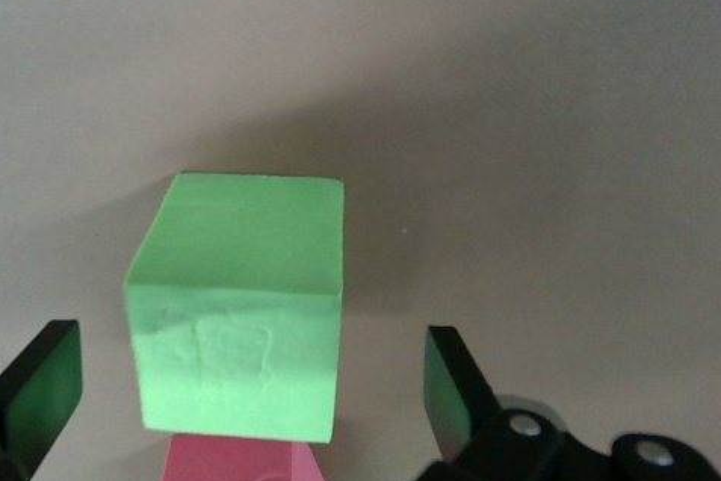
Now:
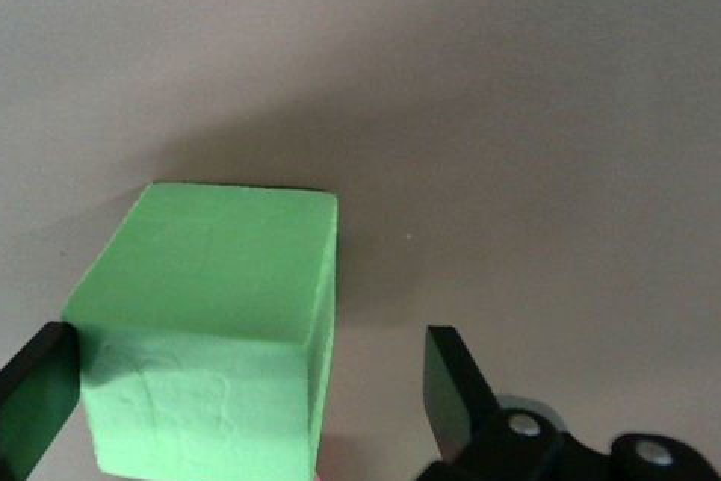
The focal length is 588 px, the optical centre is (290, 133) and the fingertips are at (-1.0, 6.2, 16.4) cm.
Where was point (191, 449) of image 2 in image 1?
[231, 399]
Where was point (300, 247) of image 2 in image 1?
[320, 223]
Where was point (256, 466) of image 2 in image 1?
[288, 409]
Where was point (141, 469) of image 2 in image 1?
[183, 421]
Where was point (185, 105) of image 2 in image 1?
[215, 105]
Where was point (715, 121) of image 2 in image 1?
[678, 138]
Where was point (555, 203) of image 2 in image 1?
[538, 205]
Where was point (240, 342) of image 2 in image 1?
[284, 296]
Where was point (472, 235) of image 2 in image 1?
[462, 231]
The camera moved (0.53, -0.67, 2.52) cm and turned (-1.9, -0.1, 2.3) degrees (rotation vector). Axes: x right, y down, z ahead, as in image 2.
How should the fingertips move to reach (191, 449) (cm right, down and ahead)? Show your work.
Match in image 1: (231, 399)
Lens distortion: small
Corrected for the turn = (231, 399) rotated by (1.9, 0.1, -2.3) degrees = (243, 378)
Parallax in y = 378 − 449 = -71 px
Pixels from centre = 378 − 133 = 245 px
Depth = (focal length × move down − pixels from centre × move ahead) ÷ parallax = (588 × (-0.67) − 245 × 2.52) ÷ (-71) = (-393.96 − 617.4) ÷ (-71) = -1011.36 ÷ (-71) = 14.2 cm
Right of the camera = (x − centre x) × depth ÷ focal length = (191 − 290) × 14.2 ÷ 588 = -2.4 cm
Down from the camera = (y − centre y) × depth ÷ focal length = (449 − 133) × 14.2 ÷ 588 = 7.6 cm
From the fingertips = (right, down, depth) − fingertips = (-2.4, 7.6, 14.2) − (-1.0, 6.2, 16.4) = (-1.4, 1.4, -2.2) cm
If I closed now, would that point be between the fingertips? maybe
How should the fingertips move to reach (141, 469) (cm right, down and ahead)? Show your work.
Match in image 1: (183, 421)
Lens distortion: small
Corrected for the turn = (183, 421) rotated by (1.9, 0.1, -2.3) degrees = (197, 401)
Parallax in y = 401 − 469 = -68 px
Pixels from centre = 401 − 133 = 268 px
Depth = (focal length × move down − pixels from centre × move ahead) ÷ parallax = (588 × (-0.67) − 268 × 2.52) ÷ (-68) = (-393.96 − 675.36) ÷ (-68) = -1069.32 ÷ (-68) = 15.7 cm
Right of the camera = (x − centre x) × depth ÷ focal length = (141 − 290) × 15.7 ÷ 588 = -4.0 cm
Down from the camera = (y − centre y) × depth ÷ focal length = (469 − 133) × 15.7 ÷ 588 = 9.0 cm
From the fingertips = (right, down, depth) − fingertips = (-4.0, 9.0, 15.7) − (-1.0, 6.2, 16.4) = (-3.0, 2.8, -0.7) cm
If I closed now, would that point be between the fingertips? no
